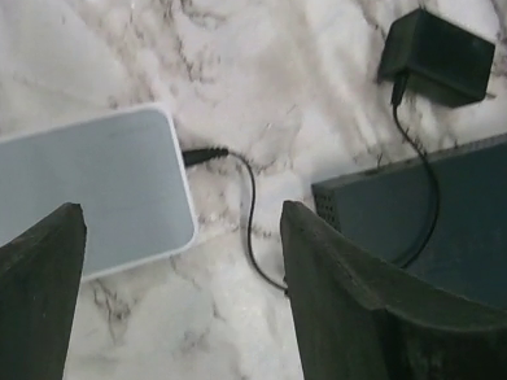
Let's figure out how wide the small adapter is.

around 1.5 inches

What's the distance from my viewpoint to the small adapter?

around 10.0 inches

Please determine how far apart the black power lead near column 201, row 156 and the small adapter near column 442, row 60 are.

around 5.2 inches

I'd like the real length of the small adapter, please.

around 2.1 inches

